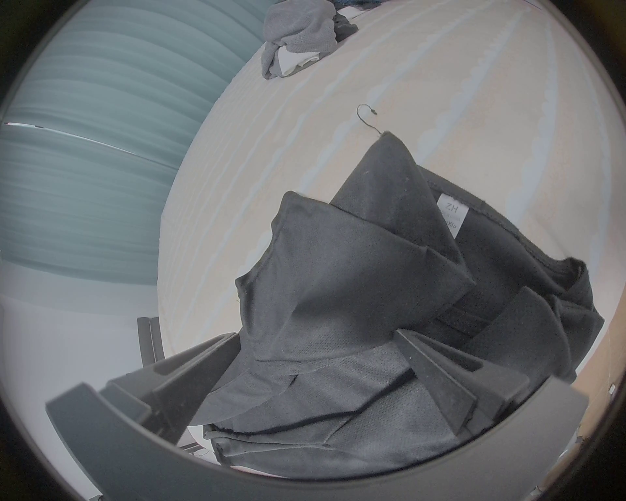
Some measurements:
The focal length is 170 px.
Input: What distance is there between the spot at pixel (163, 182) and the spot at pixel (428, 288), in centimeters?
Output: About 177.5 centimeters.
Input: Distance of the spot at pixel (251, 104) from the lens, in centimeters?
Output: Depth: 30.7 centimeters.
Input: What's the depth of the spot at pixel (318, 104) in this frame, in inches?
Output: Its depth is about 6.8 inches.
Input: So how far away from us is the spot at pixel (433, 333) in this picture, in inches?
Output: 2.9 inches, roughly.
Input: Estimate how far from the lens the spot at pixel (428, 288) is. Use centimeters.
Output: 8.1 centimeters or so.
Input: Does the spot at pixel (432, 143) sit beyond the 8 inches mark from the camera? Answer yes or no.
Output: no
